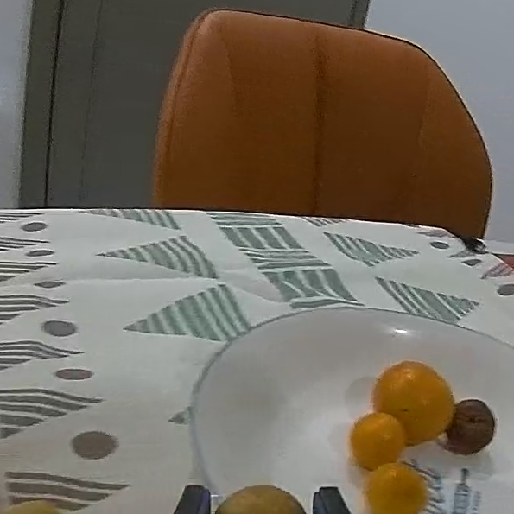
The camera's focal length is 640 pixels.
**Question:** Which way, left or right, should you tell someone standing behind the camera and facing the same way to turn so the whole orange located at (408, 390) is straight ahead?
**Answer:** right

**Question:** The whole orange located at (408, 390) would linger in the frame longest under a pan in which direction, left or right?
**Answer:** right

